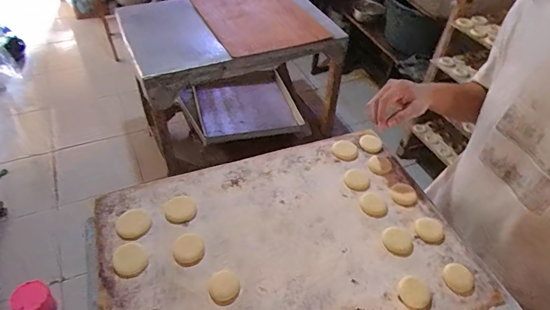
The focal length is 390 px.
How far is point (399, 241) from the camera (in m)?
0.684
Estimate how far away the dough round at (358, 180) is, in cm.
77.8
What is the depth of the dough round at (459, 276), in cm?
63.7
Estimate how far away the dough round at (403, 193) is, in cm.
75.3
